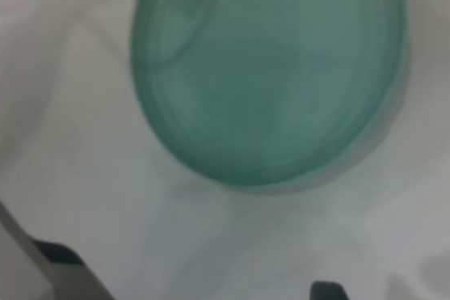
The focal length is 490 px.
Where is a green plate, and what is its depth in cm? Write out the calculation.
Position in the image: (267, 86)
Opposite edges: (136, 95), (402, 95)
Span in the image = 402 - 136 = 266 px
Real span: about 21.5 cm
Distance = focal length * real span / span in the image = 490 * 21.5 / 266 = 39.6 cm
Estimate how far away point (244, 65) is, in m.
0.40
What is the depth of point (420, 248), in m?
0.33
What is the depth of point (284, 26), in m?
0.39
